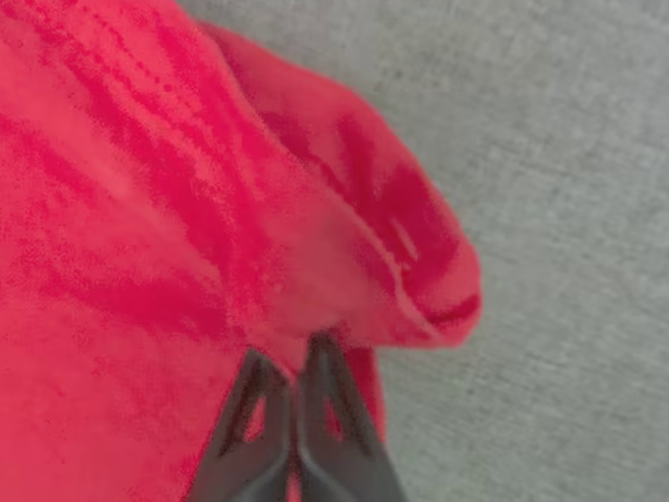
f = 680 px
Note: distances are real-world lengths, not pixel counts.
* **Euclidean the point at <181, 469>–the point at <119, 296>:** 35 mm
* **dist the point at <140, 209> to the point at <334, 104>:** 38 mm
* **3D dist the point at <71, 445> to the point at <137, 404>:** 15 mm
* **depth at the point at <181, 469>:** 121 mm
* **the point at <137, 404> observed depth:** 120 mm
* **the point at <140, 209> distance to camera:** 114 mm
